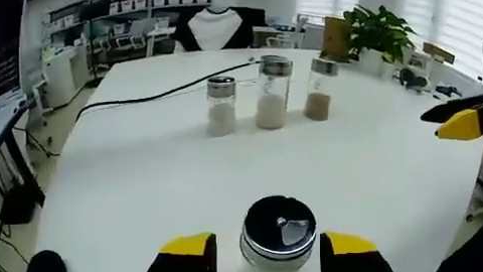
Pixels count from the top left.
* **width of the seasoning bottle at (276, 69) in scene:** 46 mm
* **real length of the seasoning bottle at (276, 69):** 126 mm
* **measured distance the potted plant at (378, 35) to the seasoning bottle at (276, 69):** 809 mm
